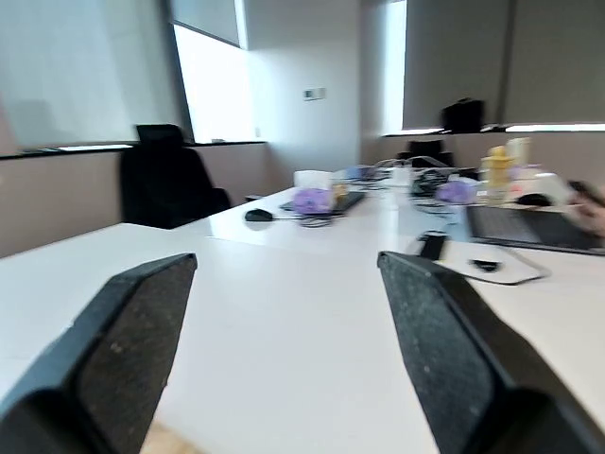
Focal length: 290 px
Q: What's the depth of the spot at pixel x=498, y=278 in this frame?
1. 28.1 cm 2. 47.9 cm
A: 2. 47.9 cm
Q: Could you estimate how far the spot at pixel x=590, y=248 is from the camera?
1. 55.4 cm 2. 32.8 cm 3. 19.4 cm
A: 1. 55.4 cm
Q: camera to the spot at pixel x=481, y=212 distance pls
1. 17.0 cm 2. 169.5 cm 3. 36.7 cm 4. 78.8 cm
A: 4. 78.8 cm
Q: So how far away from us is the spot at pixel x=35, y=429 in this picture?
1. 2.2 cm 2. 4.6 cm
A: 2. 4.6 cm
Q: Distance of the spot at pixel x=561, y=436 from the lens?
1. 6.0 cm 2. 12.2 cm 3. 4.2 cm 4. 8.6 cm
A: 3. 4.2 cm
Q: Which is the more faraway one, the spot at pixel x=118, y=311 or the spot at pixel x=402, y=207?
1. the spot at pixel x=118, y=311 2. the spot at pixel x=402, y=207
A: 2. the spot at pixel x=402, y=207
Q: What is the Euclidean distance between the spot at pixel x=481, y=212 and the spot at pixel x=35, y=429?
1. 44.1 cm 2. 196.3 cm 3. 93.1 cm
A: 3. 93.1 cm
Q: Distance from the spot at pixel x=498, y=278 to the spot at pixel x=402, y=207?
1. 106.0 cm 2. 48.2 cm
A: 2. 48.2 cm
